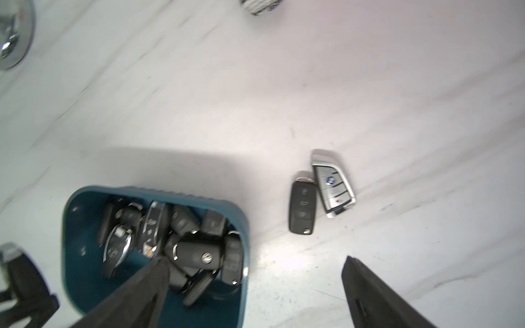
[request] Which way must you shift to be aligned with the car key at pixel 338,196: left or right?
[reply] right
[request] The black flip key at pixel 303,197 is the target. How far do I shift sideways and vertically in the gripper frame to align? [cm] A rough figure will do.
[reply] right: 6 cm, down: 5 cm
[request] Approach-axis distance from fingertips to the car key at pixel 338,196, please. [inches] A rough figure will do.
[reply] 5 in
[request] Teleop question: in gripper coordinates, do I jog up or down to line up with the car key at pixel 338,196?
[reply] down
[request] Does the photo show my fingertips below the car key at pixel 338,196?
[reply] yes
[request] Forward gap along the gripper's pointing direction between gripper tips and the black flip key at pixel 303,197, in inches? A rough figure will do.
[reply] 5 in
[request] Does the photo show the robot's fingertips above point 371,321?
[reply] yes
